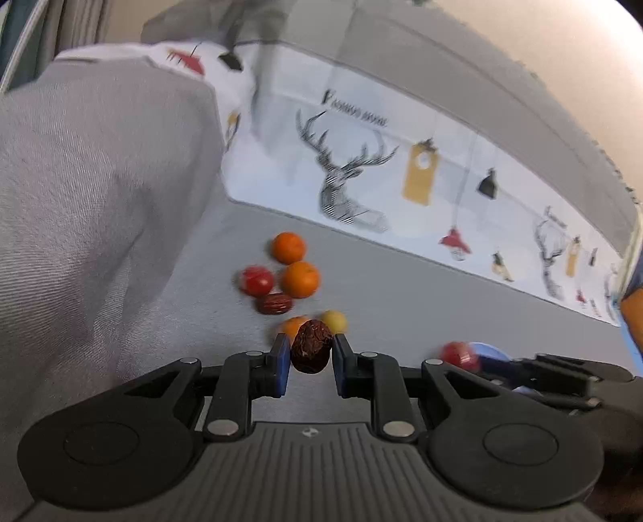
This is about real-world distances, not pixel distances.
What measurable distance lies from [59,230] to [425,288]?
16.40 inches

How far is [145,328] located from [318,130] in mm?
408

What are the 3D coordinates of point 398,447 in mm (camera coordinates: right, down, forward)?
(18, 38, 53)

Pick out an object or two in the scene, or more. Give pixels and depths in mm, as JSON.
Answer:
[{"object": "date", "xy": [312, 351], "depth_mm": 138}]

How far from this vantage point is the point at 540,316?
49.1 centimetres

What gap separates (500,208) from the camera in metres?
0.56

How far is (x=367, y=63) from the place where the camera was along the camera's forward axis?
0.43m

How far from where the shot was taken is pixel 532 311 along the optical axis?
491mm

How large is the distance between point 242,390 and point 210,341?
172 millimetres

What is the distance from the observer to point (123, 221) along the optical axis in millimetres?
150

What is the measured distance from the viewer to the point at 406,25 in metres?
0.40

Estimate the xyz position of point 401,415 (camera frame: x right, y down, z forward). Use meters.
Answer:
(0.022, 0.036, 0.065)

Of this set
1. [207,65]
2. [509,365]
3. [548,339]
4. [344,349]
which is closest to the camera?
[344,349]

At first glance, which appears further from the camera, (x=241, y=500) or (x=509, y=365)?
(x=509, y=365)

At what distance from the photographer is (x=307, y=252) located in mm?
367

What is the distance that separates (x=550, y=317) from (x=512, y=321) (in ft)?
0.66

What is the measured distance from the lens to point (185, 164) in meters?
0.23

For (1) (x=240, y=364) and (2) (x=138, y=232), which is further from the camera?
(2) (x=138, y=232)
